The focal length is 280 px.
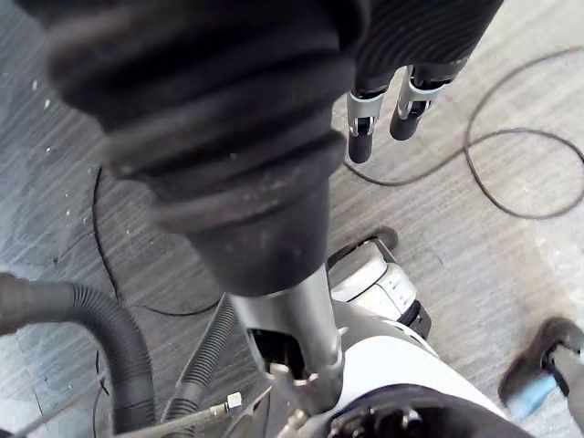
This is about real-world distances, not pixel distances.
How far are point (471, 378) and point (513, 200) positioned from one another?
0.375 meters

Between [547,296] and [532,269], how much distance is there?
2.30 inches

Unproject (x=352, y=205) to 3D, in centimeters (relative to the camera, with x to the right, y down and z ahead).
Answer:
(15.3, -5.6, 62.1)

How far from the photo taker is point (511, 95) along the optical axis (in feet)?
1.835

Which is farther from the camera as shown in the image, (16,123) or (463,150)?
(16,123)

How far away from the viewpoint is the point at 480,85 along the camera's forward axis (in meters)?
0.572

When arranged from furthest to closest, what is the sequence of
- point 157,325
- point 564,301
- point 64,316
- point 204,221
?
point 157,325 > point 564,301 > point 64,316 > point 204,221

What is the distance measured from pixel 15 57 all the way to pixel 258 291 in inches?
51.60

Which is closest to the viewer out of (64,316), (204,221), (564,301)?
(204,221)

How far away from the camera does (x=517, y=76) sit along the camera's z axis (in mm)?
557

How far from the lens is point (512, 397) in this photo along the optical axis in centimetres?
54.4

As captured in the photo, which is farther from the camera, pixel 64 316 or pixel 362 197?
pixel 362 197

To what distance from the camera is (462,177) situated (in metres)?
0.576

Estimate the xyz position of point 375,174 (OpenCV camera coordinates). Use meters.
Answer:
(0.201, -0.124, 0.612)

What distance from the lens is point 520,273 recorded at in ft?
1.811

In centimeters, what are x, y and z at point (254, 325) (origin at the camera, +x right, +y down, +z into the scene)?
(-0.8, 2.5, 7.4)

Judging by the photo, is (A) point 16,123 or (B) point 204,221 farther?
(A) point 16,123

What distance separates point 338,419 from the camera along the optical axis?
9.9 centimetres

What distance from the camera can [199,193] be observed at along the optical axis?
0.054 m

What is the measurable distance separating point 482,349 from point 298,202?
695 millimetres

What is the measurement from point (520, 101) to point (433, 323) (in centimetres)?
48.9

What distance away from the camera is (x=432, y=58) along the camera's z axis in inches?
3.77

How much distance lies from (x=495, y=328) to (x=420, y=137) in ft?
1.398
